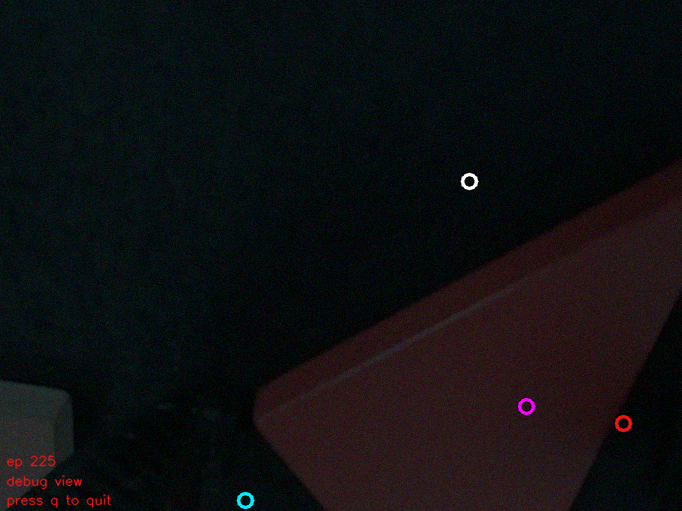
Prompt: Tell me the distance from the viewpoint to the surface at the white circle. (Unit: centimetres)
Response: roughly 9.7 cm

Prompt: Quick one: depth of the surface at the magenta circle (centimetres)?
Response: roughly 10.8 cm

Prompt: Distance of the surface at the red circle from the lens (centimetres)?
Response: roughly 11.5 cm

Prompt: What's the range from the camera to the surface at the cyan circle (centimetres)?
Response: roughly 12.1 cm

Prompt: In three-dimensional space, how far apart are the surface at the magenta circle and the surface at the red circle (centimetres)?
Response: roughly 1.8 cm

